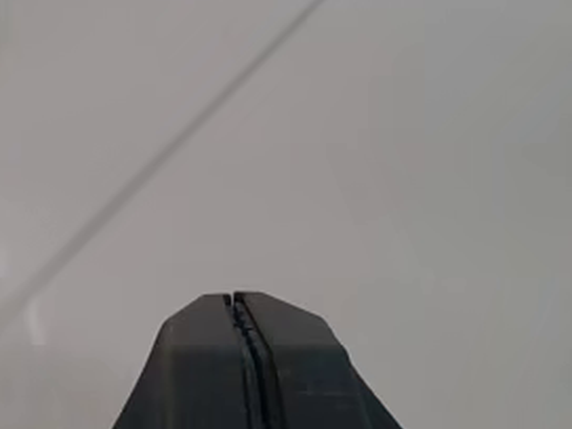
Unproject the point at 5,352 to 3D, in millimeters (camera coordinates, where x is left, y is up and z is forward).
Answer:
(81, -40, 231)

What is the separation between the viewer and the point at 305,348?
7.7cm

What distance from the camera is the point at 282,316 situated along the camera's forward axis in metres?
0.086

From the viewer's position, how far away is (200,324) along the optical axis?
0.276 ft

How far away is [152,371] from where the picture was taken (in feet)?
0.253

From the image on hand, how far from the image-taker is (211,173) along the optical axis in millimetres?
282

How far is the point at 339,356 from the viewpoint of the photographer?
77mm

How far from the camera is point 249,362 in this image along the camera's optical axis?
7.6cm

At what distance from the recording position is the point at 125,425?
7.2 centimetres

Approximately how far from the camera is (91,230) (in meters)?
0.266

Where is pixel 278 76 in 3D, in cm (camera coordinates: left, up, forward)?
(0.4, 5.1, 31.4)
